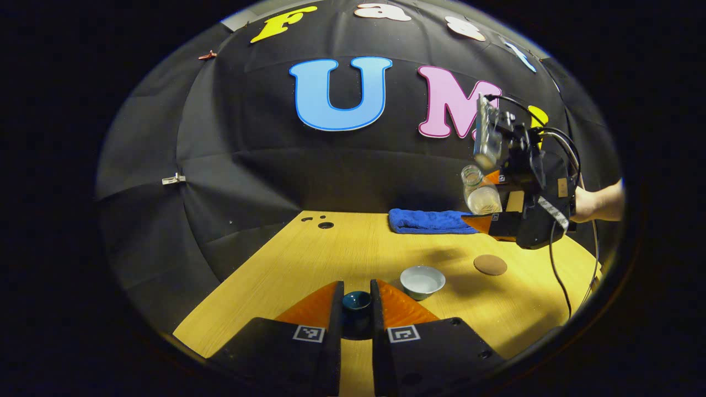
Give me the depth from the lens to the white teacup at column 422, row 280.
27.9 cm

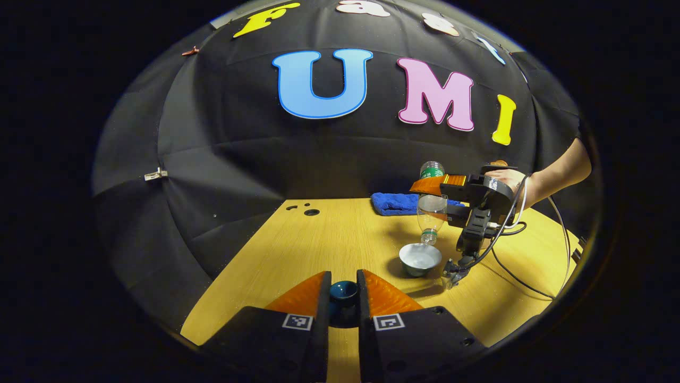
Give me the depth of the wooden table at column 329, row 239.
42.3 cm

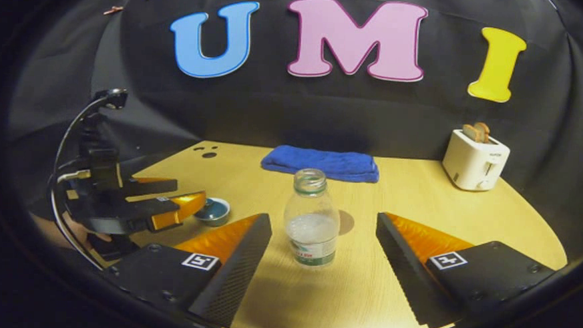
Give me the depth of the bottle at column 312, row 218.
21.2 cm

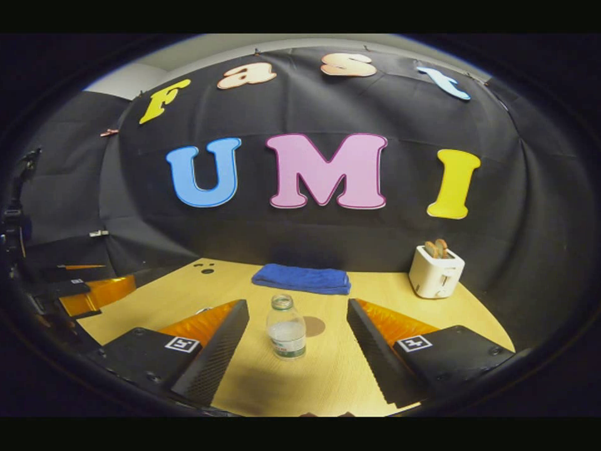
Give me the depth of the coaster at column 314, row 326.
42.7 cm

